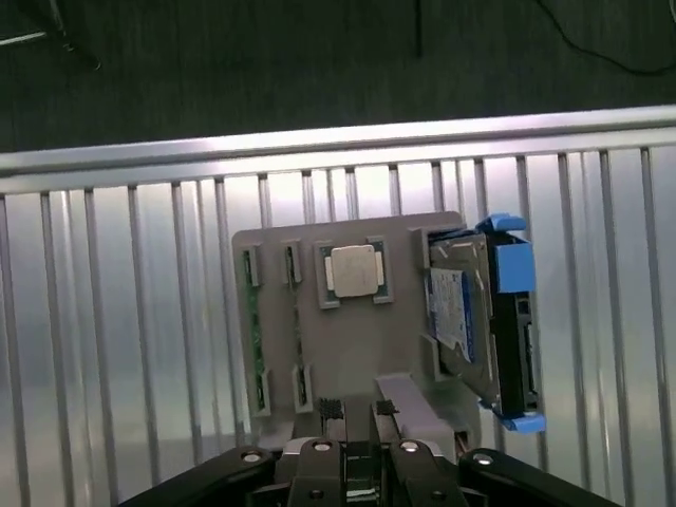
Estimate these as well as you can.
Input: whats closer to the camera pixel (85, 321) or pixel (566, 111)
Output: That's pixel (85, 321).
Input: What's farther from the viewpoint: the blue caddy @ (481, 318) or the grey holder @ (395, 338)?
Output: The grey holder, it's more distant.
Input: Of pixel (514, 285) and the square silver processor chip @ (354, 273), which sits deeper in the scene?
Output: It's the square silver processor chip @ (354, 273).
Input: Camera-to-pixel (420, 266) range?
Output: I'd estimate 35.2 centimetres.
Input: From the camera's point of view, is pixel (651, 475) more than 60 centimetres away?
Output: no
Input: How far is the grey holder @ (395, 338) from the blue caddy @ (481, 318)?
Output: roughly 14.0 centimetres
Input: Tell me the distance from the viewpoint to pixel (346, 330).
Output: Looks like 37.2 centimetres.
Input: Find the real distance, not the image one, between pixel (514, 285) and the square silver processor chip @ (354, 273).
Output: My estimate is 15.9 centimetres.
